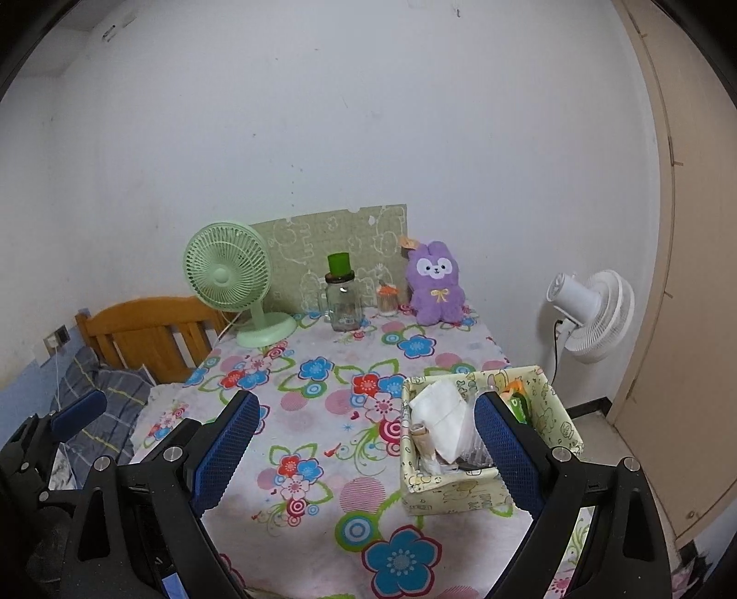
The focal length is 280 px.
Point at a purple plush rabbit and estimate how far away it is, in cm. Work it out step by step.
Location: (435, 284)
Opposite edges: (411, 287), (458, 279)
Size in pixels = sqrt((458 - 411)^2 + (287 - 279)^2) = 48 px
True size: about 11.9 cm
Depth = focal length * true size / size in pixels = 280 * 11.9 / 48 = 69.4 cm
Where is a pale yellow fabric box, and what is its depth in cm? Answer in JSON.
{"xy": [453, 497], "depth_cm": 23.6}
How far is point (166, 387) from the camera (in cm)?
69.6
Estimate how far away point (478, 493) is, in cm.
23.2
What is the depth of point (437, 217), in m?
0.719
